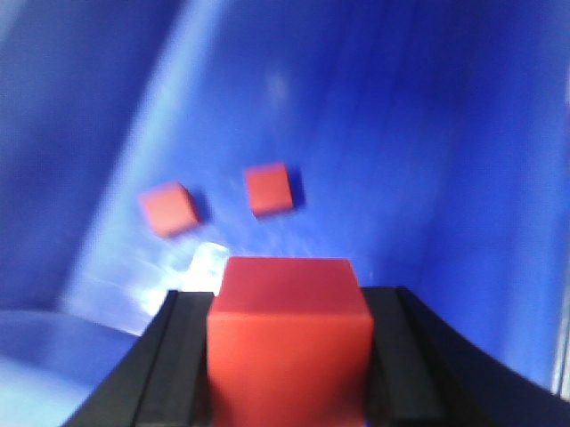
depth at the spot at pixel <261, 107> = 39.5cm.
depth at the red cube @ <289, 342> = 8.9cm.
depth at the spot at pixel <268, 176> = 34.6cm.
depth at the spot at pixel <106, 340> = 31.9cm.
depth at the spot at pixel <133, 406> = 7.3cm.
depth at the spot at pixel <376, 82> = 39.9cm.
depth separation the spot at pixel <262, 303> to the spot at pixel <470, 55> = 31.0cm.
